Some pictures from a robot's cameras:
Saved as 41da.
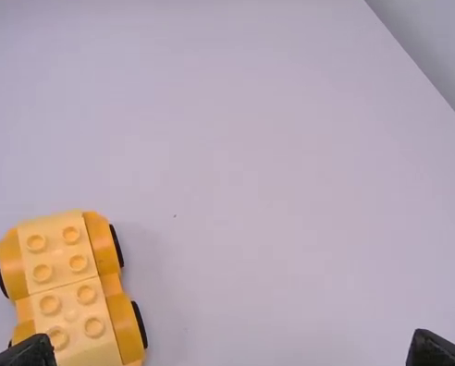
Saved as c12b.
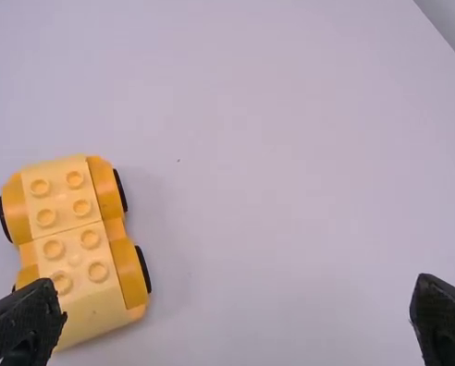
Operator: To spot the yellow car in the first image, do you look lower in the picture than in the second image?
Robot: yes
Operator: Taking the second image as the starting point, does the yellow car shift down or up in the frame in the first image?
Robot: down
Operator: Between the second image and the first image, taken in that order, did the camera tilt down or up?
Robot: up
